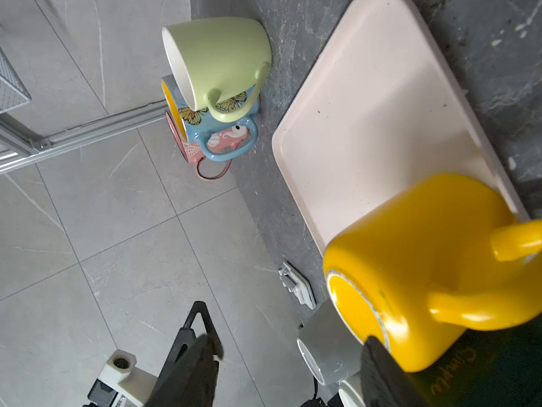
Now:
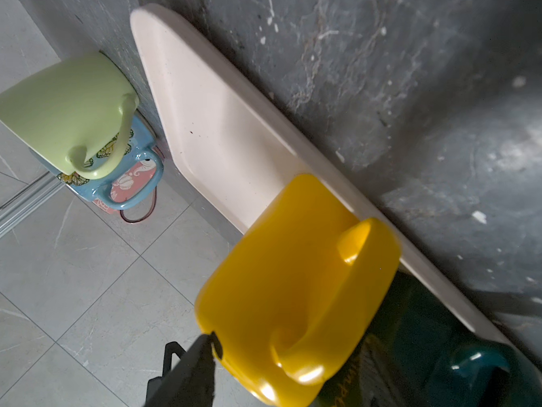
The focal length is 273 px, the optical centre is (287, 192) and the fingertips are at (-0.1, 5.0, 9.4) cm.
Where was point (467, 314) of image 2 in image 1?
out of view
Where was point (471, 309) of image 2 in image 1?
out of view
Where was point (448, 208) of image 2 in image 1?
out of view
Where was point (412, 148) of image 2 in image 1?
out of view
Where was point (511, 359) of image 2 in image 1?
out of view
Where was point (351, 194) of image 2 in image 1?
[516, 198]
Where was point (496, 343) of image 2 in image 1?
out of view
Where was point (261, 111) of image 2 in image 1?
[461, 100]
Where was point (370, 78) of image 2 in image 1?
out of view
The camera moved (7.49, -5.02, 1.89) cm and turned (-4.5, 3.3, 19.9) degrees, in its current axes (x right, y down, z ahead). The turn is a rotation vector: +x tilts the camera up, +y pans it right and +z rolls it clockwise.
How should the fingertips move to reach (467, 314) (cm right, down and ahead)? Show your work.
Match in image 1: out of view, so can't triangulate
Depth by eye ≈ 13.5 cm
Right of the camera ≈ 9.0 cm
Down from the camera ≈ 5.7 cm
Offset = (right, down, depth) - fingertips = (9.0, 5.7, 13.5) - (-0.1, 5.0, 9.4) = (9.1, 0.7, 4.1) cm
Would the fingertips close on that exact spot? no
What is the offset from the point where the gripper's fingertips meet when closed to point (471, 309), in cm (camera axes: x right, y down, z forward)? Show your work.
Match in image 1: out of view, so can't triangulate
Depth by eye ≈ 13.6 cm
Right of the camera ≈ 9.2 cm
Down from the camera ≈ 5.5 cm
Offset = (right, down, depth) - fingertips = (9.2, 5.5, 13.6) - (-0.1, 5.0, 9.4) = (9.3, 0.5, 4.2) cm
Would the fingertips close on that exact spot? no
